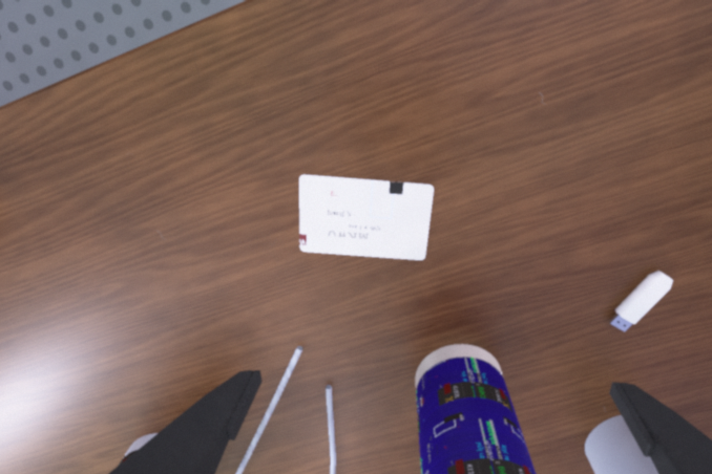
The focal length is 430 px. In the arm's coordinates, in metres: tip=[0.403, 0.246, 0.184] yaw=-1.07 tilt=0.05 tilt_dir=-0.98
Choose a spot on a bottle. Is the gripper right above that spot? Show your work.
Bottle: pixel (470, 432)
Going straight down, the gripper lands at: (411, 201)
Gap right in the image ≈ 0.035 m
Gap up in the image ≈ -0.115 m
Image right, in the arm's axes = (cos(yaw), sin(yaw)) = (cos(-1.07), sin(-1.07)) = (0.480, -0.877)
Image up, in the arm's axes = (-sin(yaw), cos(yaw)) = (0.877, 0.480)
Move = gap right × image right + gap up × image up = 0.035 × (0.480, -0.877) + (-0.115) × (0.877, 0.480) = (-0.084, -0.086) m
Target = tip + move = (0.403, 0.246) + (-0.084, -0.086) = (0.319, 0.160) m
Distance to move = √((-0.084)² + (-0.086)²) = 0.120 m
Lined up (within 0.02 m)? 0.120 ≥ 0.02, so no
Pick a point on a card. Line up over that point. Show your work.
Card: pixel (364, 217)
Going straight down, the gripper lands at: (411, 201)
Gap right in the image ≈ -0.030 m
Gap up in the image ≈ -0.011 m
Image right, in the arm's axes = (cos(yaw), sin(yaw)) = (cos(-1.07), sin(-1.07)) = (0.480, -0.877)
Image up, in the arm's axes = (-sin(yaw), cos(yaw)) = (0.877, 0.480)
Move = gap right × image right + gap up × image up = -0.030 × (0.480, -0.877) + (-0.011) × (0.877, 0.480) = (-0.024, 0.021) m
Target = tip + move = (0.403, 0.246) + (-0.024, 0.021) = (0.379, 0.267) m
Distance to move = √((-0.024)² + 0.021²) = 0.032 m
Already lined up (within 0.02 m)? 0.032 ≥ 0.02, so no
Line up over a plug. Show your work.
Plug: pixel (641, 300)
Going straight down, the gripper lands at: (411, 201)
Gap right in the image ≈ 0.163 m
Gap up in the image ≈ -0.070 m
Image right, in the arm's axes = (cos(yaw), sin(yaw)) = (cos(-1.07), sin(-1.07)) = (0.480, -0.877)
Image up, in the arm's axes = (-sin(yaw), cos(yaw)) = (0.877, 0.480)
Move = gap right × image right + gap up × image up = 0.163 × (0.480, -0.877) + (-0.070) × (0.877, 0.480) = (0.017, -0.177) m
Target = tip + move = (0.403, 0.246) + (0.017, -0.177) = (0.420, 0.069) m
Distance to move = √(0.017² + (-0.177)²) = 0.178 m
Already lined up (within 0.02 m)? 0.178 ≥ 0.02, so no
